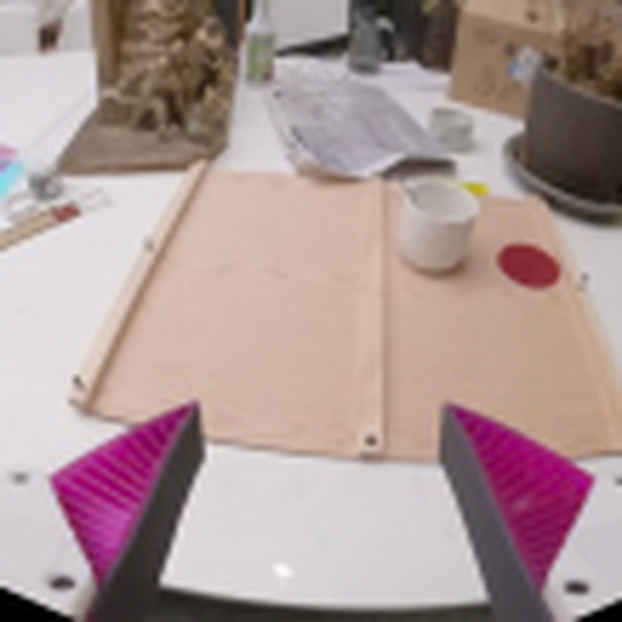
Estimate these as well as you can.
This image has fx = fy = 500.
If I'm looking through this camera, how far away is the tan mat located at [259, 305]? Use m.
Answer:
0.555 m.
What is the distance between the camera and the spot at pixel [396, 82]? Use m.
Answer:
1.086 m.
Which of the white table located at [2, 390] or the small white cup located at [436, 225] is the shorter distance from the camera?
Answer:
The white table.
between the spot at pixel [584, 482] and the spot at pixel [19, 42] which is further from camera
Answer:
The spot at pixel [19, 42].
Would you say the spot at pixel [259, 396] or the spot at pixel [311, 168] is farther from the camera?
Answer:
The spot at pixel [311, 168].
